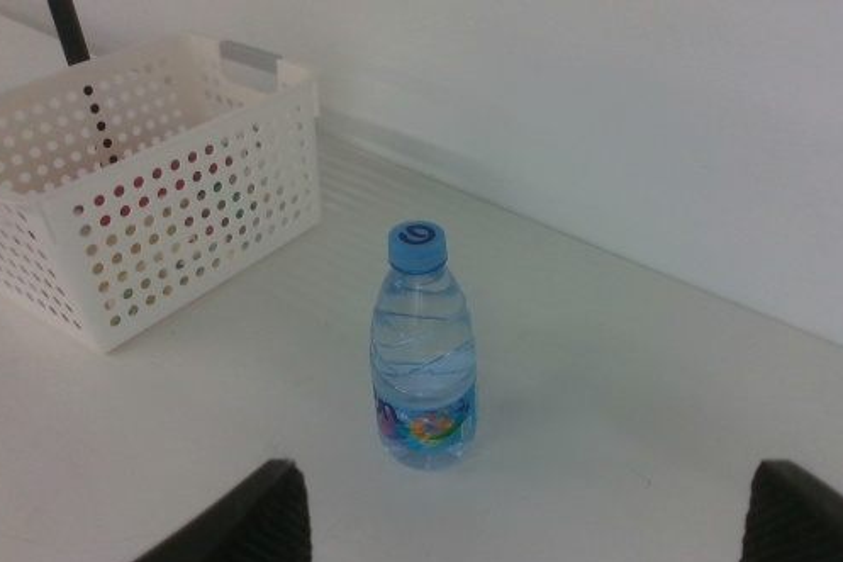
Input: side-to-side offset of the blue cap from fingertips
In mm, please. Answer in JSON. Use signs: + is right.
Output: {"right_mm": -47}
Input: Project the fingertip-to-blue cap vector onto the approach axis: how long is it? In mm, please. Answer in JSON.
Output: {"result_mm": 299}
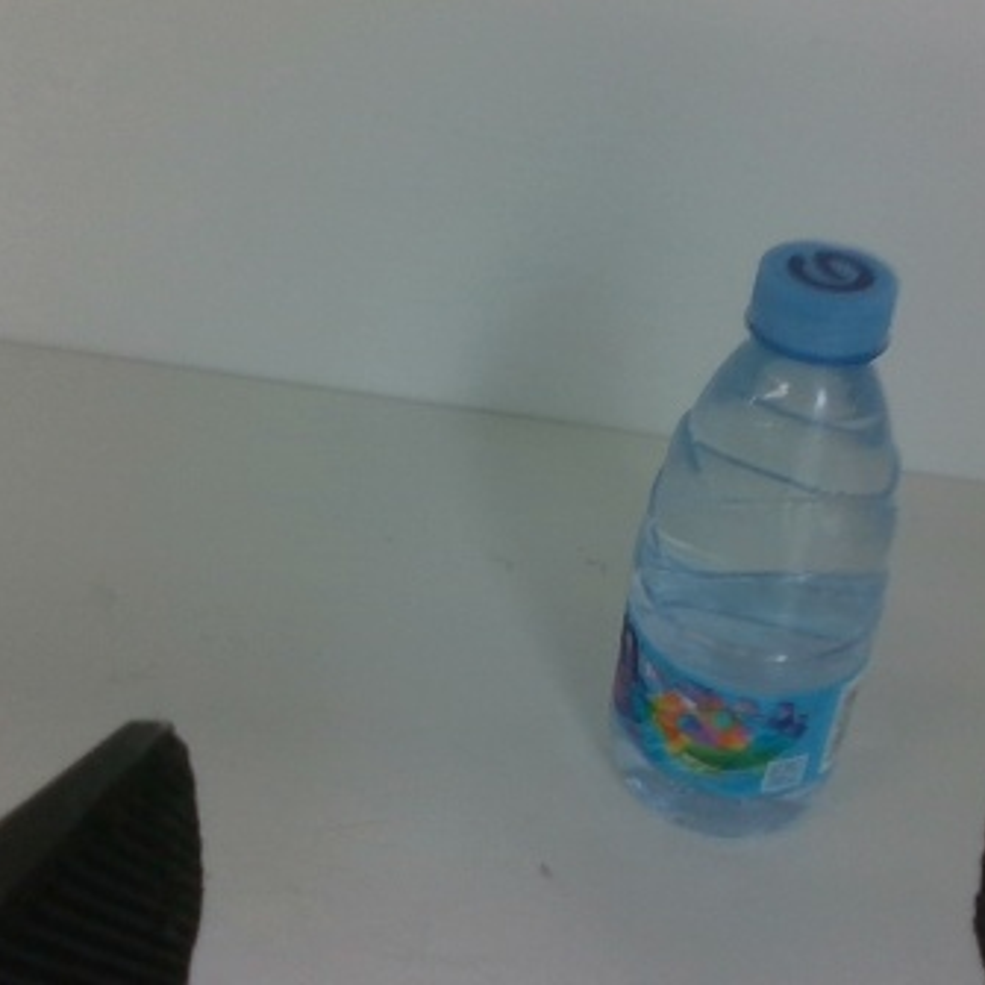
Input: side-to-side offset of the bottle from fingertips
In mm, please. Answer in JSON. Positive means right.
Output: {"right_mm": 50}
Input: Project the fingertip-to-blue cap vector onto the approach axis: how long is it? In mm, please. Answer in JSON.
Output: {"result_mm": 183}
